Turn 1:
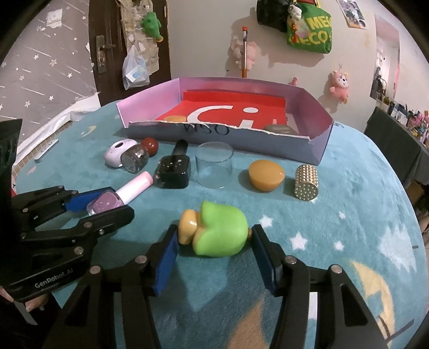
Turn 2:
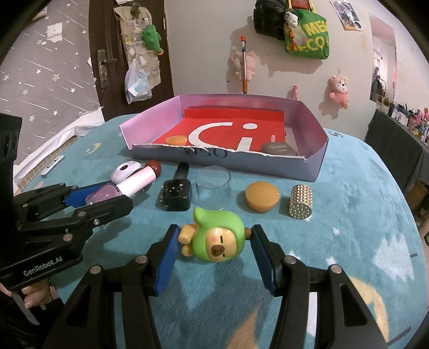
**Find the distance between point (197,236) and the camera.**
10.4 centimetres.

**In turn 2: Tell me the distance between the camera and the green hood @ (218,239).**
10.1 centimetres.

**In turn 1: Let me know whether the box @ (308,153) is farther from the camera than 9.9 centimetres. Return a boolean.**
True

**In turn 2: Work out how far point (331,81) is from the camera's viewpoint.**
81.2 centimetres.

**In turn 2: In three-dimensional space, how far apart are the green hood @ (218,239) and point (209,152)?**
12.9 centimetres.

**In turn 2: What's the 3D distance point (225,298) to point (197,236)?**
5.8 centimetres.

